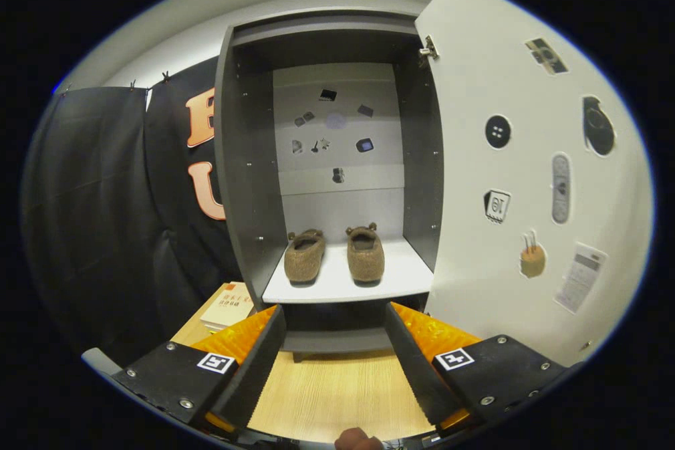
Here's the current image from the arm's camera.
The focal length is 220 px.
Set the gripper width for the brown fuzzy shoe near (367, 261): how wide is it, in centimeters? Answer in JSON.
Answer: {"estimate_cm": 6.7}
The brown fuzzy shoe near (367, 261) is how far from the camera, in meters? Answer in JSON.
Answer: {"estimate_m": 0.381}
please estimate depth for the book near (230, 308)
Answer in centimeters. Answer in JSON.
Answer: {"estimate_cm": 55.6}
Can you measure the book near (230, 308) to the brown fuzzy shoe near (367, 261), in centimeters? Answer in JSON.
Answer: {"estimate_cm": 46.8}
